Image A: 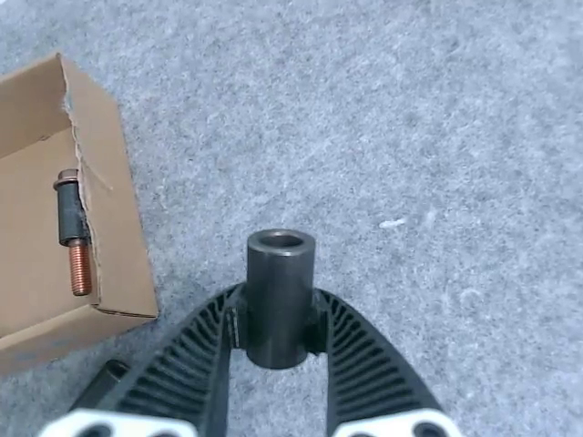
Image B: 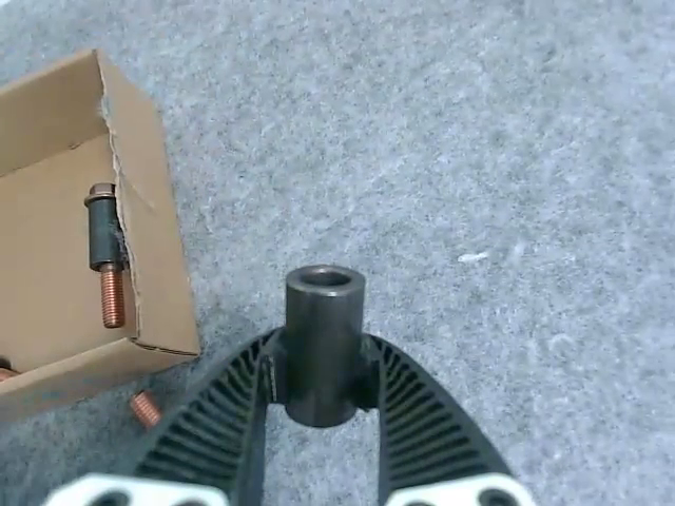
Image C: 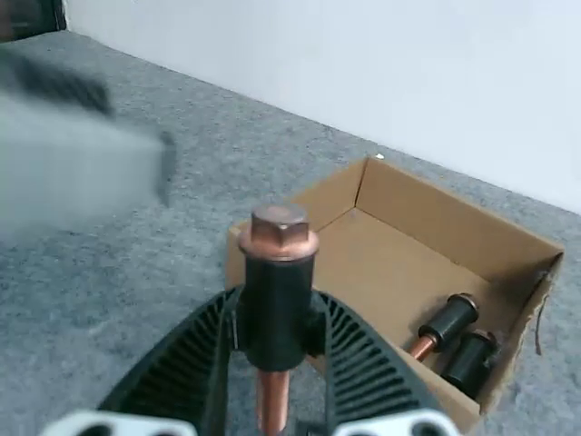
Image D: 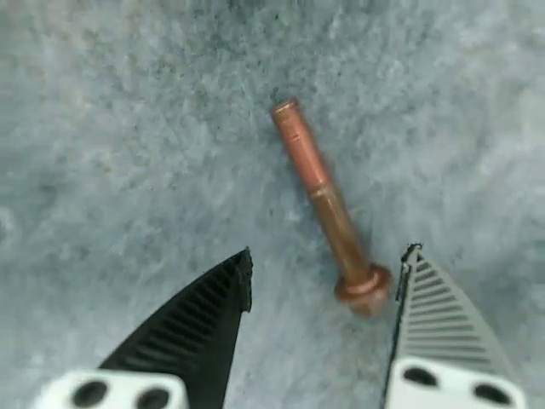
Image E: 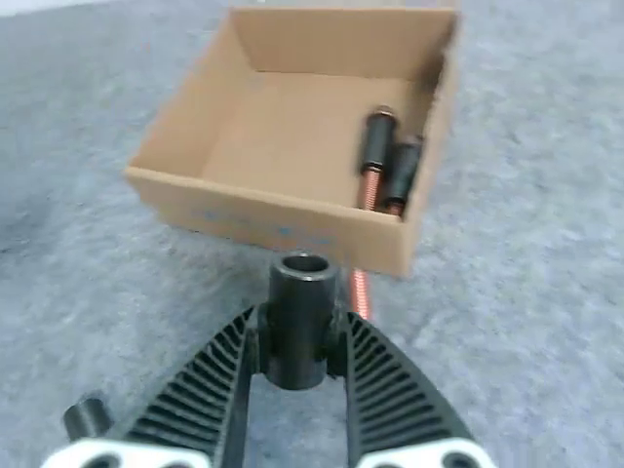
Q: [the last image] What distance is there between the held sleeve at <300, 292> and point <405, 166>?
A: 15.0 centimetres
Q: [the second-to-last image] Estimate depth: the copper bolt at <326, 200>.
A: 12.9 centimetres
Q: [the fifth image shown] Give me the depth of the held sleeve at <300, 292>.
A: 11.2 centimetres
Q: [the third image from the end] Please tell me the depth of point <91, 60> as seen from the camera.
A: 56.7 centimetres
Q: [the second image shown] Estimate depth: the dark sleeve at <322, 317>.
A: 11.3 centimetres
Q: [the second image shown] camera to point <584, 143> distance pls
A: 21.4 centimetres
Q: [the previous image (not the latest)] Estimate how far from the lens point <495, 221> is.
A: 13.5 centimetres
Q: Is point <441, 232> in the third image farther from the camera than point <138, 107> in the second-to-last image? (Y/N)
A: Y
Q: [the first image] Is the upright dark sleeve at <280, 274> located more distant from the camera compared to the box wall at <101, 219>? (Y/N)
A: N
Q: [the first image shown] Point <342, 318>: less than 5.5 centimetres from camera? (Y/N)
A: N
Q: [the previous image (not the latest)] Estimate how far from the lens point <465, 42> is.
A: 11.8 centimetres
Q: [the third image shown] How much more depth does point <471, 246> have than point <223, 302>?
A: 19.0 centimetres
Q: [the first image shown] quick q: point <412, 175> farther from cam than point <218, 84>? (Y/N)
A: N
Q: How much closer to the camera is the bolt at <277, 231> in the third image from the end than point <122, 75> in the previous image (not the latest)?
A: 3.7 centimetres
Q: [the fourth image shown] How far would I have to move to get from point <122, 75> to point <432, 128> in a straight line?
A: 10.3 centimetres
